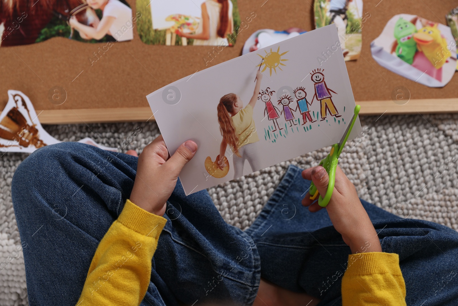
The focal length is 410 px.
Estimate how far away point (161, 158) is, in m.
0.477
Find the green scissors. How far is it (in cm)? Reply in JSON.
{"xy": [333, 163], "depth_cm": 47.4}
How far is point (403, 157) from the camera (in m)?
0.683
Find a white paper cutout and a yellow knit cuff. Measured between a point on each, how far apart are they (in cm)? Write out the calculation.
White paper cutout: pixel (238, 77), depth ≈ 48.1 cm
Yellow knit cuff: pixel (373, 263), depth ≈ 45.4 cm
Offset across the image ≈ 26.0 cm
Depth offset = 48.1 - 45.4 = 2.7 cm
Distance = √(offset across the image² + depth offset²) = √(26.0² + 2.7²) = 26.1 cm
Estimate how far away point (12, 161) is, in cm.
65.8
